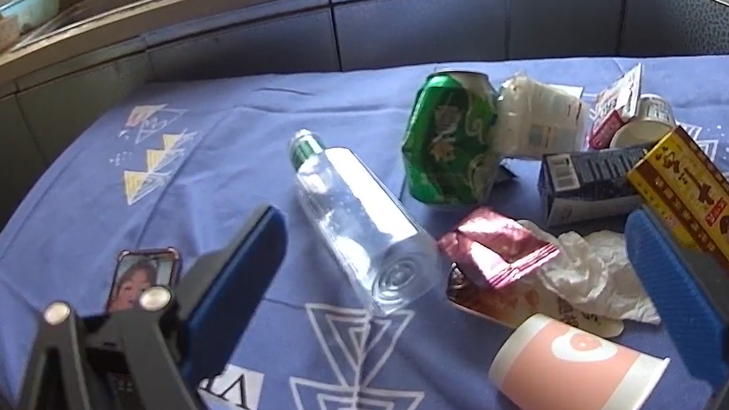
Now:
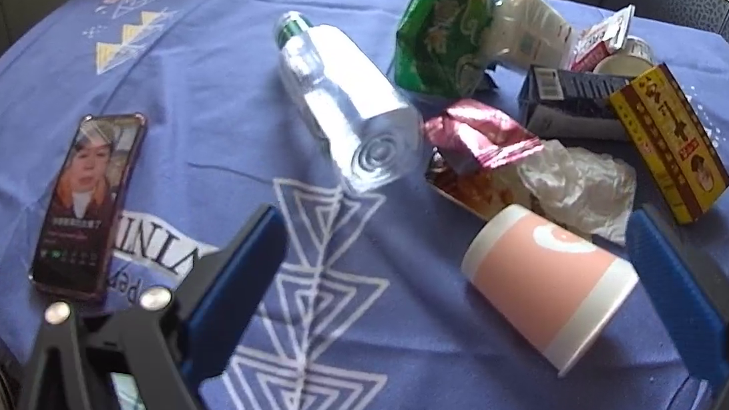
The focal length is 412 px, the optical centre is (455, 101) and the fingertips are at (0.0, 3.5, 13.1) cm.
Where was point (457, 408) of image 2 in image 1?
out of view
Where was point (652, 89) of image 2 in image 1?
[670, 159]
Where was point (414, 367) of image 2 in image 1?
out of view
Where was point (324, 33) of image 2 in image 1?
[334, 155]
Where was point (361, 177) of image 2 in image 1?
[387, 298]
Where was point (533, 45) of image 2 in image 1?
[543, 133]
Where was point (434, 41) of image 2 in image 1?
[440, 150]
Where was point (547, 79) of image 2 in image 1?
[560, 168]
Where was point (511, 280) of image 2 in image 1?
[536, 389]
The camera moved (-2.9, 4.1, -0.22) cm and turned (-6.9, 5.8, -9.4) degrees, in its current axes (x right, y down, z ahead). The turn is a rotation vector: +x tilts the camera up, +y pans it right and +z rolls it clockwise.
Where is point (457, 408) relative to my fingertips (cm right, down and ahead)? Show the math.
In image 1: out of view, so can't triangulate
Depth ≈ 17.1 cm
Right of the camera ≈ 0.1 cm
Down from the camera ≈ 16.0 cm
From the fingertips = (right, down, depth) - fingertips = (0.1, 16.0, 17.1) - (0.0, 3.5, 13.1) = (0.1, 12.5, 4.0) cm
Between the fingers? no
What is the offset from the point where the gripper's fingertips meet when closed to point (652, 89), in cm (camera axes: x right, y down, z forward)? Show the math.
In image 1: (670, 159)
Lens distortion: too large to triangulate
Depth ≈ 29.4 cm
Right of the camera ≈ 15.3 cm
Down from the camera ≈ -0.9 cm
From the fingertips = (right, down, depth) - fingertips = (15.3, -0.9, 29.4) - (0.0, 3.5, 13.1) = (15.3, -4.4, 16.3) cm
Between the fingers? no
